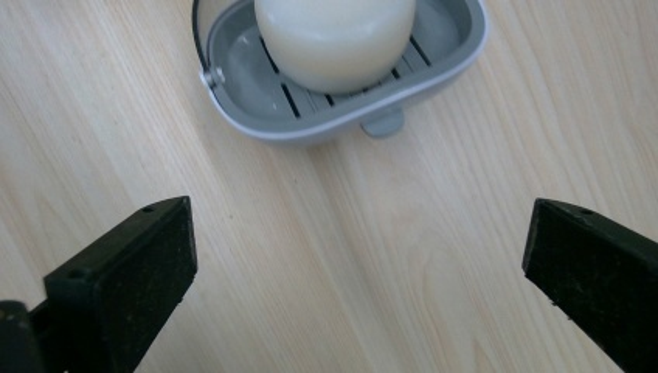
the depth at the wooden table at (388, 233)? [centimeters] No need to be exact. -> 21cm
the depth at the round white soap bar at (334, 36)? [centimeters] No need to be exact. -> 14cm
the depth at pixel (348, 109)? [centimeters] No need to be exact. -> 15cm
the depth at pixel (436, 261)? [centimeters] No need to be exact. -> 21cm
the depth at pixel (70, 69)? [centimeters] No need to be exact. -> 18cm
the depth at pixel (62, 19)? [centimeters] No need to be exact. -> 18cm
